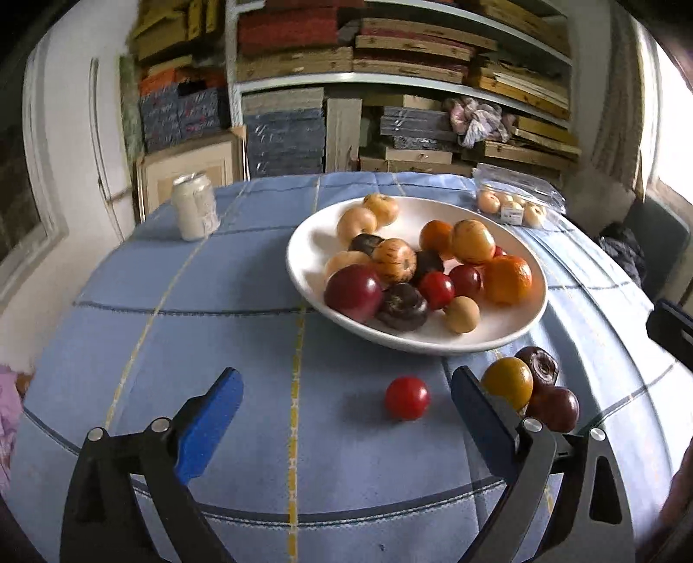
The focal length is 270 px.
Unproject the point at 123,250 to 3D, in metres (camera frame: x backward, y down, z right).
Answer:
(-0.313, -0.072, -0.364)

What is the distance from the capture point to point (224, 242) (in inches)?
12.72

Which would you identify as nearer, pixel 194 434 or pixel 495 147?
pixel 194 434

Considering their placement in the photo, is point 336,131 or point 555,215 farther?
point 336,131

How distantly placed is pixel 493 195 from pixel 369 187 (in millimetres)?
232

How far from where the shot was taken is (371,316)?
0.603ft

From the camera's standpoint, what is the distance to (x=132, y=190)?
1.014 metres

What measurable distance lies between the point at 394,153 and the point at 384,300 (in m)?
1.189

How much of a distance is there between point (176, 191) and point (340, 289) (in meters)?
0.285

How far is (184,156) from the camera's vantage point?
978 millimetres

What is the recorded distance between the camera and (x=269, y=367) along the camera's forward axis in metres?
0.182

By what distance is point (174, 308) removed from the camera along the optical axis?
0.227 m

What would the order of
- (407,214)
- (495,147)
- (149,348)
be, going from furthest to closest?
(495,147) → (407,214) → (149,348)

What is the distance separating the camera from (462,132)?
3.330 feet

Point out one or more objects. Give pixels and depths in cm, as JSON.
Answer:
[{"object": "dark red plum", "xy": [555, 410], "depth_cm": 11.2}, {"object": "pale can", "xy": [193, 207], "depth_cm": 30.1}, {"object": "white bowl", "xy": [303, 260], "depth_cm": 23.9}, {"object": "yellow fruit", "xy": [508, 381], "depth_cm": 13.5}, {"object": "dark brown fruit", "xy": [539, 364], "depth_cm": 15.3}, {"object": "small red fruit", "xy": [408, 396], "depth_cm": 14.2}]

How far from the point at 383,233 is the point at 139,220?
1.475m

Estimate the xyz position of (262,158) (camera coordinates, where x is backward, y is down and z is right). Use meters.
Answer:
(-1.149, -0.675, -0.424)

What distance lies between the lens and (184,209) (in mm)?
298
